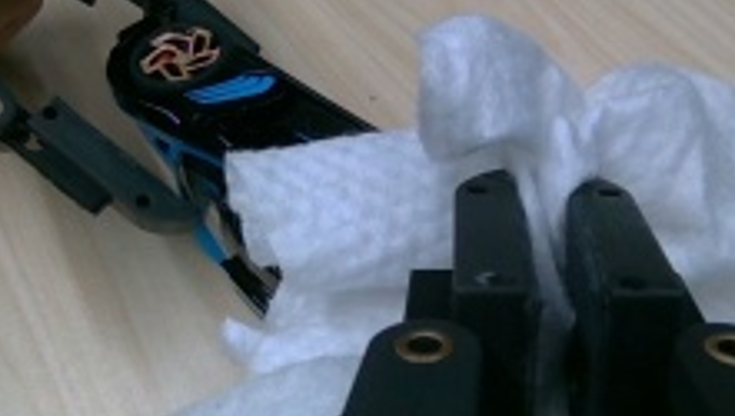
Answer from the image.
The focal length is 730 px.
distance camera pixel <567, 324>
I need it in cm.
Approx. 9.0 cm.
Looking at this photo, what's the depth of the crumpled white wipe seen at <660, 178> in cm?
Approx. 11.1 cm.
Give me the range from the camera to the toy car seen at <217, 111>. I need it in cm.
Approx. 15.6 cm.
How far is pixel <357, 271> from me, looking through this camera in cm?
Approx. 11.3 cm.
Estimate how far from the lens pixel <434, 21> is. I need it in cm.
Approx. 25.0 cm.
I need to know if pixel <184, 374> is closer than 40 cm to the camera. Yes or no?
Yes.
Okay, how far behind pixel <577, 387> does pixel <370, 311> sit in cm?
Approx. 2.9 cm.
